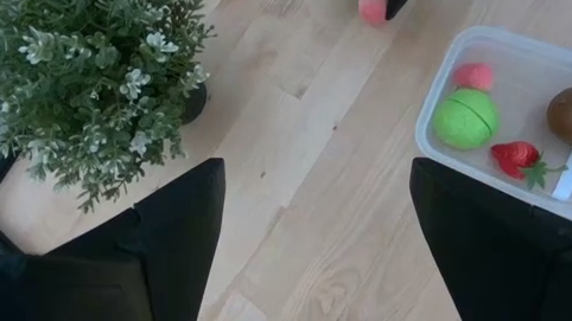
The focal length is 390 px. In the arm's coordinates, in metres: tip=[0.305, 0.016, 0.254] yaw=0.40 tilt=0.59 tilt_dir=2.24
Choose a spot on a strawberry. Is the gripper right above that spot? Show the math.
Strawberry: at (515, 157)
Where the gripper would land: (347, 191)
Gap right in the picture ≈ 0.139 m
Gap up in the picture ≈ 0.026 m
Picture right, in the arm's axes = (cos(yaw), sin(yaw)) = (cos(0.40), sin(0.40)) = (0.921, 0.389)
Picture up, in the arm's axes = (-sin(yaw), cos(yaw)) = (-0.389, 0.921)
Move = gap right × picture right + gap up × picture up = 0.139 × (0.921, 0.389) + 0.026 × (-0.389, 0.921) = (0.118, 0.078) m
Goal = tip + move = (0.305, 0.016) + (0.118, 0.078) = (0.423, 0.094) m
Distance to move = √(0.118² + 0.078²) = 0.141 m
Lined up (within 0.02 m)? 0.141 ≥ 0.02, so no
